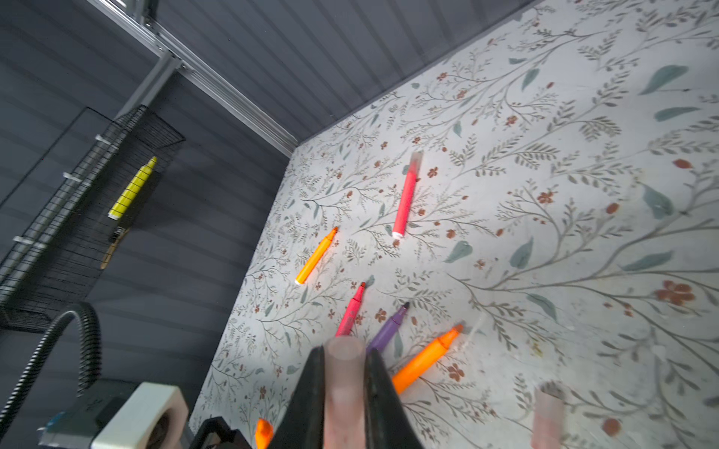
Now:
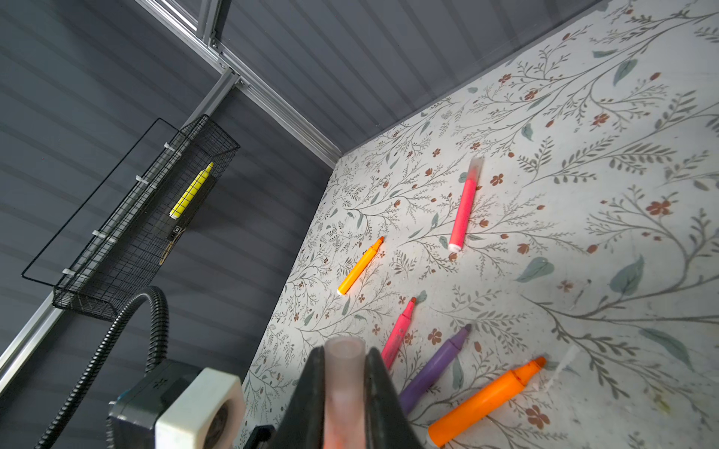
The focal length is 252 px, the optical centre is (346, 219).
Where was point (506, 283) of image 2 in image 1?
[437, 264]
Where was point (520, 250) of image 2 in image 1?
[448, 235]
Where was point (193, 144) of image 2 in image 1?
[131, 136]
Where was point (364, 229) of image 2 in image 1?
[320, 220]
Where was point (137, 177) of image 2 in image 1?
[65, 175]
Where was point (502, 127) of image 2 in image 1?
[438, 123]
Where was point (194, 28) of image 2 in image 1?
[124, 5]
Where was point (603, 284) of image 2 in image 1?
[505, 261]
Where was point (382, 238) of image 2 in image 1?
[336, 228]
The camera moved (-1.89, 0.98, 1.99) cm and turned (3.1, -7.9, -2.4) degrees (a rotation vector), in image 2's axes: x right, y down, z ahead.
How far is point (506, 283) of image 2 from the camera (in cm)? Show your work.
Match in image 1: (437, 264)
Lens distortion: small
Without the rotation = (437, 264) rotated by (-3.1, 7.9, 2.4) degrees = (478, 286)
Parallax in x = 478 - 506 = -28 px
Pixels from centre = 478 - 346 = 132 px
Depth = (focal length · move right - pixels from centre · move ahead) / parallax = (252 · (-1.89) - 132 · 1.99) / (-28) = (-476.28 - 262.68) / (-28) = -738.96 / (-28) = 26.4 cm
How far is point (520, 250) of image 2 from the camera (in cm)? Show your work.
Match in image 1: (448, 235)
Lens distortion: small
Without the rotation = (448, 235) rotated by (-3.1, 7.9, 2.4) degrees = (491, 256)
Parallax in x = 491 - 520 = -29 px
Pixels from centre = 491 - 346 = 145 px
Depth = (focal length · move right - pixels from centre · move ahead) / parallax = (252 · (-1.89) - 145 · 1.99) / (-29) = (-476.28 - 288.55) / (-29) = -764.83 / (-29) = 26.4 cm
